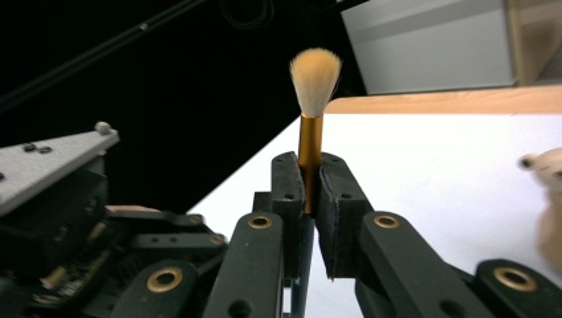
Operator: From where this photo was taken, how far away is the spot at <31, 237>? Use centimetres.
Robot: ~11.3 centimetres
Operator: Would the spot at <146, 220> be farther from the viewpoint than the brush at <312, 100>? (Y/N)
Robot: Y
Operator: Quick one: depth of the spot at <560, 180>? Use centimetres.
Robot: ~15.3 centimetres
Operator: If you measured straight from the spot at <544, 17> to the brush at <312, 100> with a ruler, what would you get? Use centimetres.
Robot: ~147.5 centimetres
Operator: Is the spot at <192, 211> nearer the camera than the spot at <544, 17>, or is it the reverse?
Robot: the spot at <192, 211>
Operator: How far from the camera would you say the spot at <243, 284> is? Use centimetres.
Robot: ~5.1 centimetres
